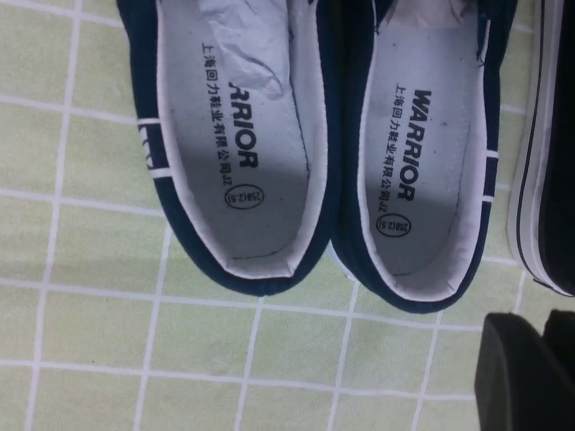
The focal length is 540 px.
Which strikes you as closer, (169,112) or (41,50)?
(169,112)

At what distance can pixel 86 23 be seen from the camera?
9.41 inches

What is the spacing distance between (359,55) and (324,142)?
0.034 metres

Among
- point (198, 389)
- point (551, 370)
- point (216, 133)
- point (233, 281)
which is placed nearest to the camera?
point (551, 370)

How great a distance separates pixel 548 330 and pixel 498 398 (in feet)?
0.062

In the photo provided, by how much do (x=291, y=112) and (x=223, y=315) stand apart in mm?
105

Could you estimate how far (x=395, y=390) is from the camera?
0.286 m

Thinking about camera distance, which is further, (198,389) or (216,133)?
(198,389)

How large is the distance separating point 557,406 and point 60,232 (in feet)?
0.731

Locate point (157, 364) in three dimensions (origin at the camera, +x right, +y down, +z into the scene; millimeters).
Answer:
(-63, 72, 266)

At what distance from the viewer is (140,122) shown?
0.615ft

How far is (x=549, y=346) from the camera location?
0.101 meters

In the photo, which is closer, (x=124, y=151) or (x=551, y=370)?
(x=551, y=370)

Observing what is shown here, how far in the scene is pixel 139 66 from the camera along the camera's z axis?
0.617 ft

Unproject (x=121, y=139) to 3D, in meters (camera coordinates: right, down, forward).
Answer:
(-0.074, -0.034, 0.248)

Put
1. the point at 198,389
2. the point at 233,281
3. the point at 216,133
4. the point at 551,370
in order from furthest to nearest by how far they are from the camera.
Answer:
the point at 198,389 → the point at 216,133 → the point at 233,281 → the point at 551,370

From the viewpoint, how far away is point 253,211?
23.4 cm

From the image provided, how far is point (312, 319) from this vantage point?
0.897 ft

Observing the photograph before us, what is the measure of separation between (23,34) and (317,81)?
13.1 cm

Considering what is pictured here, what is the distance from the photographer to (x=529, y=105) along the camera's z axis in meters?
0.270

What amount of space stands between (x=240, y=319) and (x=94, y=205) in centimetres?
8.6

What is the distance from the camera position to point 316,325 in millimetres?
274

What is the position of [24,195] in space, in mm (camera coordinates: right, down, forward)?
(-115, -9, 247)
